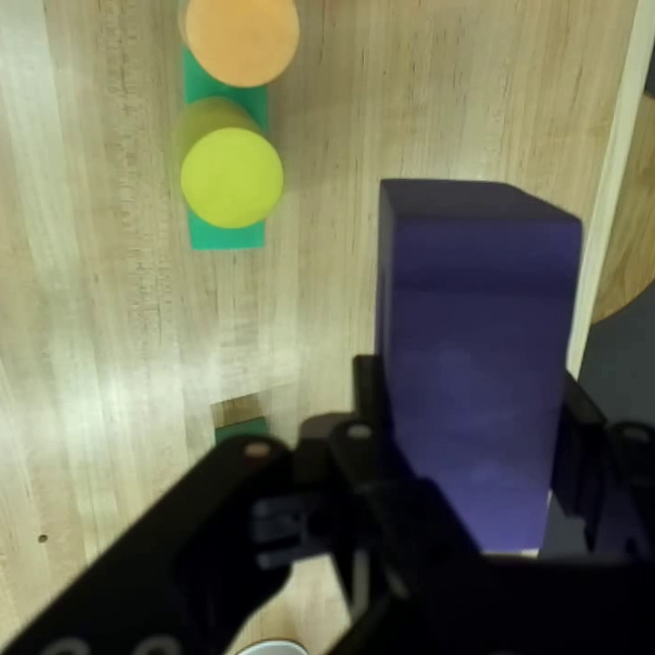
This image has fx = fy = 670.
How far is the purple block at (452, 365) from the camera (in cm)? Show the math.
True size ~ 4.1 cm
Opposite edges: (381, 363), (565, 369)
Size in pixels = sqrt((565 - 381)**2 + (369 - 363)**2) = 184 px
Distance = focal length * true size / size in pixels = 670 * 4.1 / 184 = 14.9 cm
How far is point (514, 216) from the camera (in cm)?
14.1
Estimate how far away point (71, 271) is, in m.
0.405
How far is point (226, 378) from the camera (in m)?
0.466
